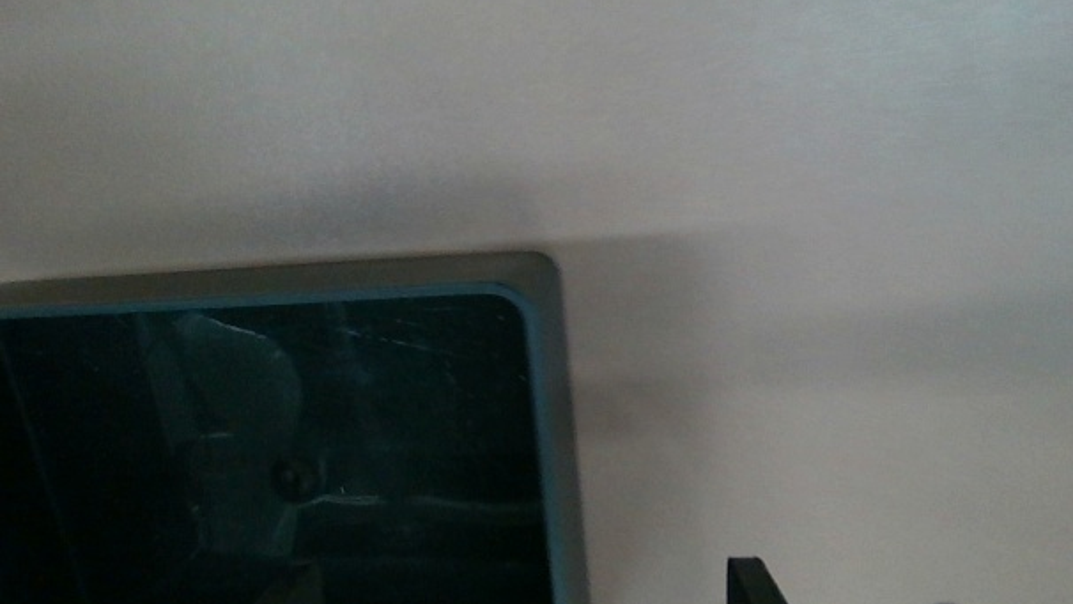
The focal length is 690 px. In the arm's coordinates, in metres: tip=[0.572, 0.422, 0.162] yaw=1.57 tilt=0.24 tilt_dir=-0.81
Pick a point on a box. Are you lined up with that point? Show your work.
Box: pixel (215, 429)
Going straight down, the gripper lands at: (606, 351)
Offset right in the picture ~ -0.205 m
Offset up in the picture ~ -0.049 m
Picture right, in the arm's axes = (cos(yaw), sin(yaw)) = (cos(1.57), sin(1.57)) = (0.001, 1.000)
Picture up, in the arm's axes = (-sin(yaw), cos(yaw)) = (-1.000, 0.001)
Move = offset right * picture right + offset up * picture up = -0.205 * (0.001, 1.000) + (-0.049) * (-1.000, 0.001) = (0.049, -0.205) m
Goal = tip + move = (0.572, 0.422) + (0.049, -0.205) = (0.621, 0.217) m
Distance to move = sqrt(0.049**2 + (-0.205)**2) = 0.211 m
Lined up (within 0.02 m)? 0.211 >= 0.02, so no
